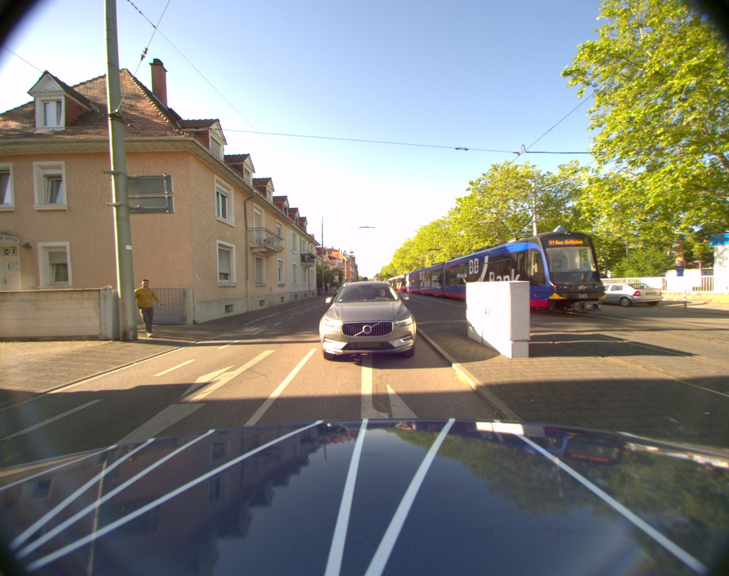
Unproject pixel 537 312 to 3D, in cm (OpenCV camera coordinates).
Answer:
(820, 103, 1224)

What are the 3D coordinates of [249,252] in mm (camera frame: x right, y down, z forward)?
(-7176, -2333, 15772)

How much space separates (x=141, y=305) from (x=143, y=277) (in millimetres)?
3630

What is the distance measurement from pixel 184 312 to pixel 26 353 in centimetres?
410

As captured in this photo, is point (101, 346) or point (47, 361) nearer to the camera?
point (47, 361)

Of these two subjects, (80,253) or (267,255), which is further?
(267,255)

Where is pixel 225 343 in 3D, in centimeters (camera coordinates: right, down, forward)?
(-443, 166, 805)

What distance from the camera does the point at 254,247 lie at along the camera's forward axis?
15.8 m

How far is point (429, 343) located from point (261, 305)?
14143mm

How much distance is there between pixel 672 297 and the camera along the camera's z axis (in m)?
16.4

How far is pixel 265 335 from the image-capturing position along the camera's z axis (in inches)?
364

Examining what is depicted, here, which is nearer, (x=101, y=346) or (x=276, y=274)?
(x=101, y=346)

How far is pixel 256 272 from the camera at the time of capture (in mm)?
17075

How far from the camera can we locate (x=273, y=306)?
63.9 ft

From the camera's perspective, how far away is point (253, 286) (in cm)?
1624

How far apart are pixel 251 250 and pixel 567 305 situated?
1648 cm

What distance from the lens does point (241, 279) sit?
14.7m

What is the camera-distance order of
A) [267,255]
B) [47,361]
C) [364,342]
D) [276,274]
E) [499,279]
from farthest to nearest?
[276,274] → [267,255] → [499,279] → [47,361] → [364,342]

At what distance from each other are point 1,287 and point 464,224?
108 feet

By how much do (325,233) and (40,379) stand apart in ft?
116

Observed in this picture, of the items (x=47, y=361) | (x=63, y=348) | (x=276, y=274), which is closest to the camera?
(x=47, y=361)

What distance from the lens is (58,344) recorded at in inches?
283

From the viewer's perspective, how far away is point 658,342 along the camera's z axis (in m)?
6.03
